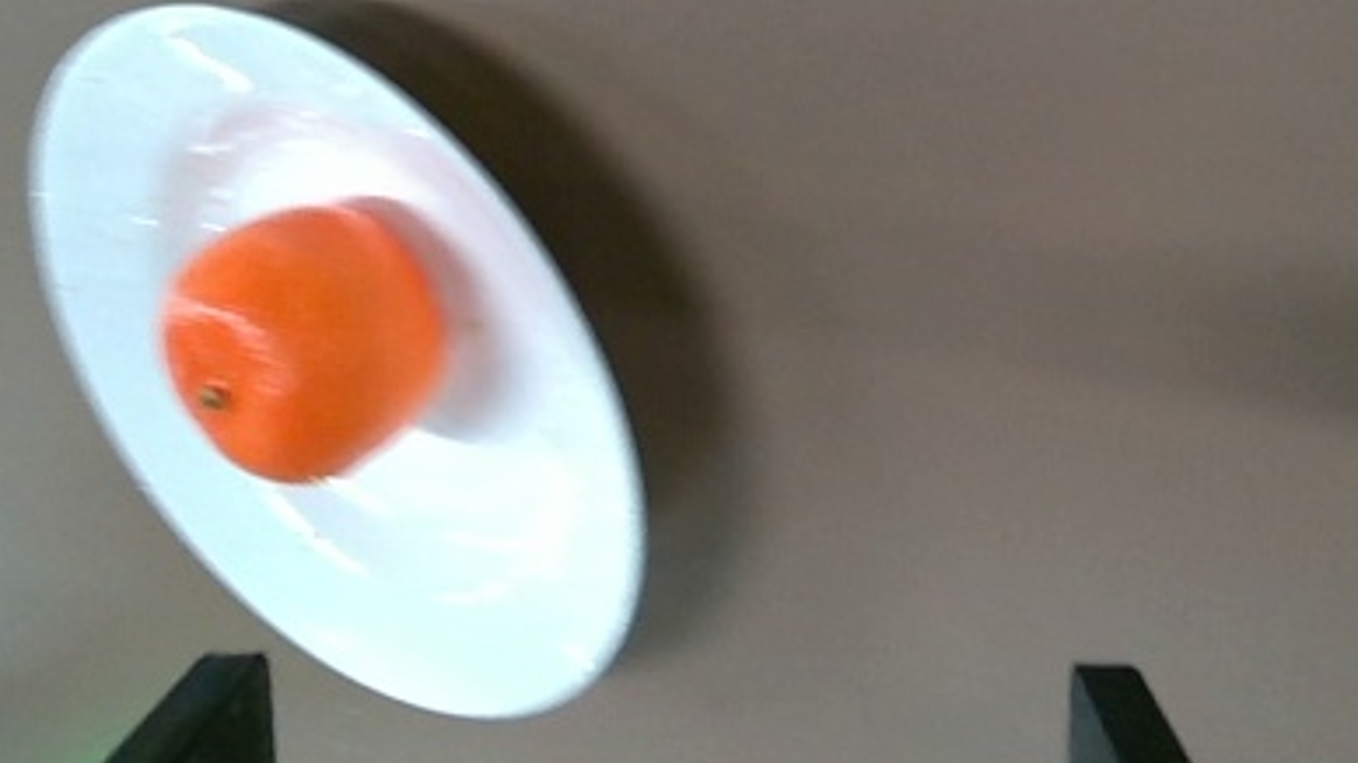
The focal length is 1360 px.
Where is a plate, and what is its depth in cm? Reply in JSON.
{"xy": [467, 565], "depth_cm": 40.7}
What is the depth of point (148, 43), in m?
0.36
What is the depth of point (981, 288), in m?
0.29
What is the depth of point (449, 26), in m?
0.34
